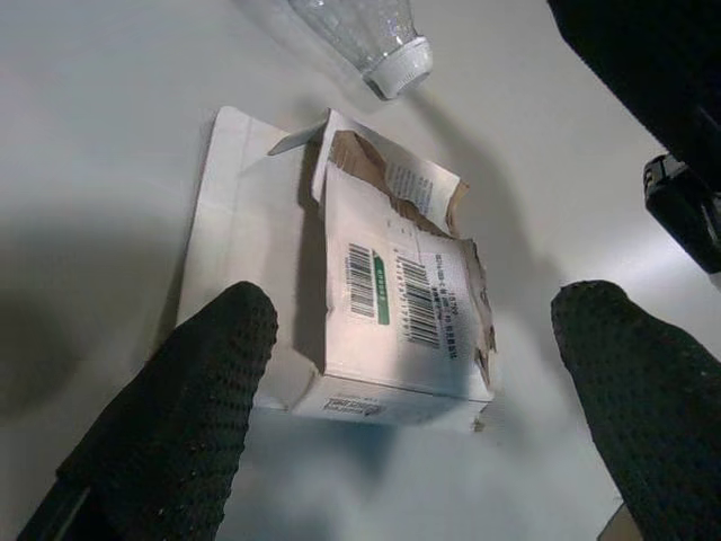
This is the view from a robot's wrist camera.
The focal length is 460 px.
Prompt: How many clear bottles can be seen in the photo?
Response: One

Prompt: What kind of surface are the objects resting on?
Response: They are resting on a smooth, plain, pale surface.

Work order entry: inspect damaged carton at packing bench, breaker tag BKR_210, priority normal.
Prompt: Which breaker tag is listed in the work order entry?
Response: BKR_210

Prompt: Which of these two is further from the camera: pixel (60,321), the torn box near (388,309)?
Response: The torn box near (388,309).

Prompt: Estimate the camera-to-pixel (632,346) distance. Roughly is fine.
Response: About 7 centimeters.

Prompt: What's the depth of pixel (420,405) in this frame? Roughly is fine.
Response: About 13 centimeters.

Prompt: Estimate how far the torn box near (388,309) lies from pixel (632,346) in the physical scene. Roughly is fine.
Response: About 7 centimeters.

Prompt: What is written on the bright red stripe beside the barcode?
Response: The stripe is green, not red.

